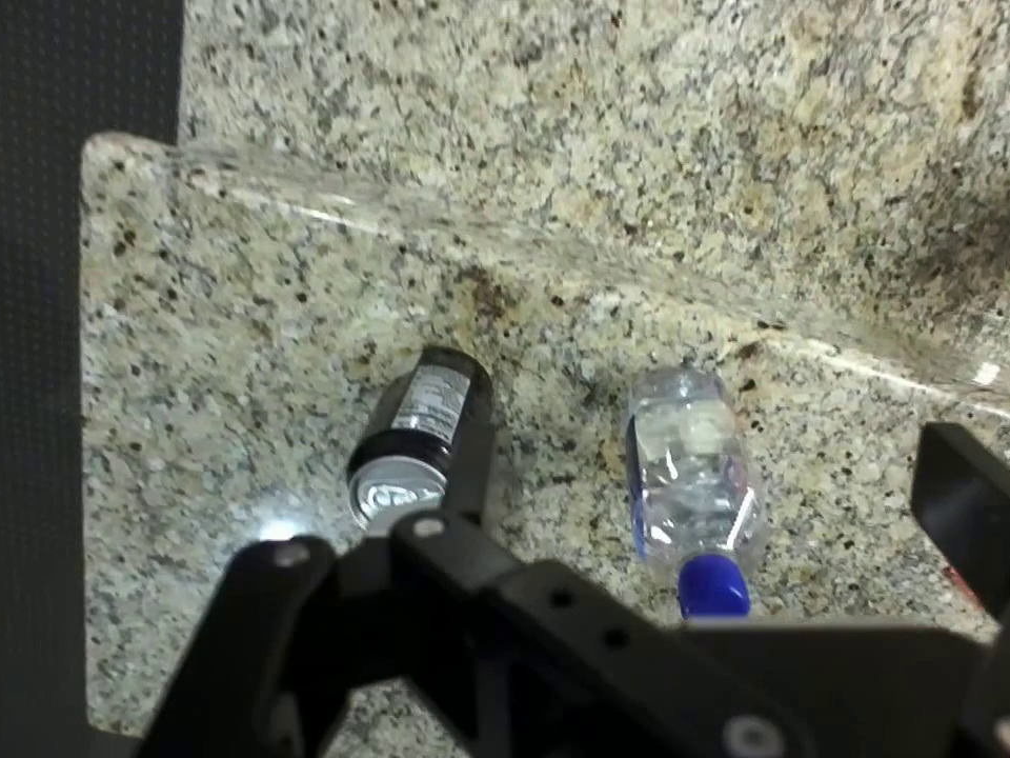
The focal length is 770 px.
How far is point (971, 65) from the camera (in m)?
0.505
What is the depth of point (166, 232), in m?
0.451
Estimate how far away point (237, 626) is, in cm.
9.3
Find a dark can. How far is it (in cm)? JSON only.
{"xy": [429, 440], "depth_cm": 38.2}
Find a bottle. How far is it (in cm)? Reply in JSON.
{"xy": [691, 477], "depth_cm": 38.4}
